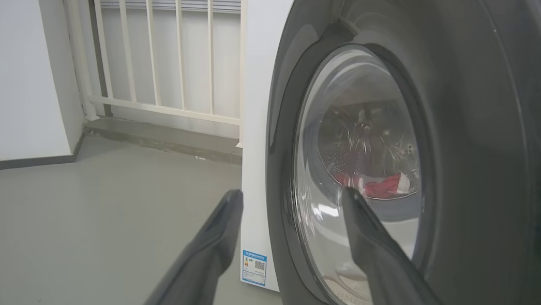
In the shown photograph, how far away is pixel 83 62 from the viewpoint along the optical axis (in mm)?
1506

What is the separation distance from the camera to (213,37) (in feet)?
4.265

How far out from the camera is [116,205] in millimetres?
1063

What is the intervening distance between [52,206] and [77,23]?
99.0 centimetres

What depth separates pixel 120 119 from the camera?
166.3 centimetres

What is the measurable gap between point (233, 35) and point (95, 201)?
960mm

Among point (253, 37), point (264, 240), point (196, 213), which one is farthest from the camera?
point (196, 213)

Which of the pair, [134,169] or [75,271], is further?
[134,169]

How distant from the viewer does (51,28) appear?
4.193 ft

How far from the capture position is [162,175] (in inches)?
51.88

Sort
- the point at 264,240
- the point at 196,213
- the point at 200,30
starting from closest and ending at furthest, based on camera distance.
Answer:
the point at 264,240 < the point at 196,213 < the point at 200,30

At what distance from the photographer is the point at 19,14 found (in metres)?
1.179

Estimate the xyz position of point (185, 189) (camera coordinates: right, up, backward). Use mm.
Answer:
(-394, -177, -1209)

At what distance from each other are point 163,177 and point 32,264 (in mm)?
621

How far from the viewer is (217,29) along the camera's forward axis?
1282 millimetres

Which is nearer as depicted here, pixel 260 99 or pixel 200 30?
pixel 260 99

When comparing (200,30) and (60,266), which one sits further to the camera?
(200,30)

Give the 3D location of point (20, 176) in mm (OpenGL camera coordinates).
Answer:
(-1216, -116, -1274)

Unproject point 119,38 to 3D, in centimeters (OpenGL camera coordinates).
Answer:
(-81.3, 61.2, -145.8)

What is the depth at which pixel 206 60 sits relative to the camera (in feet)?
4.425

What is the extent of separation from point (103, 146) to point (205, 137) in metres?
0.721

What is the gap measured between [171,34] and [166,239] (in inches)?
40.57

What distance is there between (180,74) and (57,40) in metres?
0.591
